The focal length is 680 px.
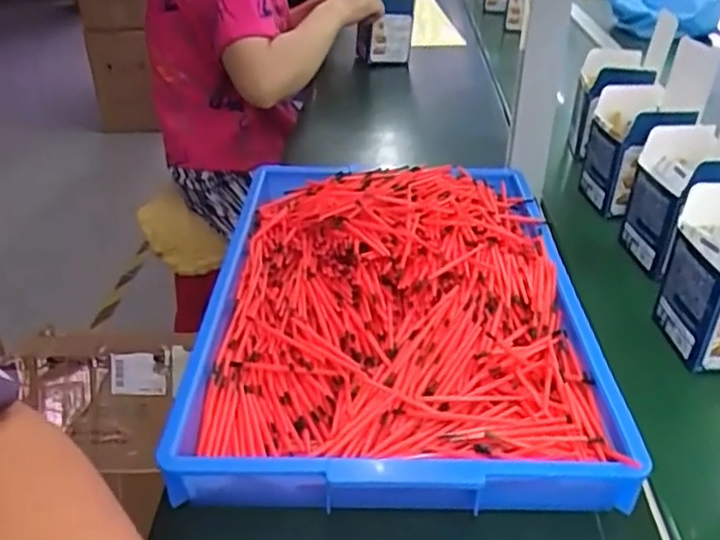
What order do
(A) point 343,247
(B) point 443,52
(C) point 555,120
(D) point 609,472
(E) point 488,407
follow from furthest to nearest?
(B) point 443,52 → (C) point 555,120 → (A) point 343,247 → (E) point 488,407 → (D) point 609,472

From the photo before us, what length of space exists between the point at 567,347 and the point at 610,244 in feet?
1.003

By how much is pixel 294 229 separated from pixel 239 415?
8.70 inches

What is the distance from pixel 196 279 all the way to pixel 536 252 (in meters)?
0.924

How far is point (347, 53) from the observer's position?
123.6cm

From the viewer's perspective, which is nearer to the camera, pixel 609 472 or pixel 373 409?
pixel 609 472

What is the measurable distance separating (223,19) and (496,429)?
2.363ft

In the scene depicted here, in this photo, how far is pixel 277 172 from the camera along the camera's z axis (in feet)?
2.357

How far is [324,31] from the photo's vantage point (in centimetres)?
111.9

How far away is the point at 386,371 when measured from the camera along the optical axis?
48.1cm

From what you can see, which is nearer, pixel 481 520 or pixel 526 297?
pixel 481 520

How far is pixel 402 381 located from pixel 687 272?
0.257 metres

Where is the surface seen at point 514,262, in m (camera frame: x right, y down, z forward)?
(0.130, -0.006, 0.567)

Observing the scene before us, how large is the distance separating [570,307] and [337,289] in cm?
18.5

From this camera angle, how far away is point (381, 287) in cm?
54.7

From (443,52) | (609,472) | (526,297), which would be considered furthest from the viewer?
(443,52)

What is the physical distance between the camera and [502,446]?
426mm

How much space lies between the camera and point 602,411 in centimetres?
43.7

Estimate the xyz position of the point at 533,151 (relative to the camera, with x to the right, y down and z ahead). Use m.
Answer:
(0.204, -0.140, 0.793)

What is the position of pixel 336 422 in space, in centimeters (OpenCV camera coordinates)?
(-1.6, 10.2, 45.0)

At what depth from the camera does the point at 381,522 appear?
1.350 ft

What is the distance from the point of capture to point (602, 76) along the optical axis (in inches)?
33.61

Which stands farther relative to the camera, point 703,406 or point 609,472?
point 703,406
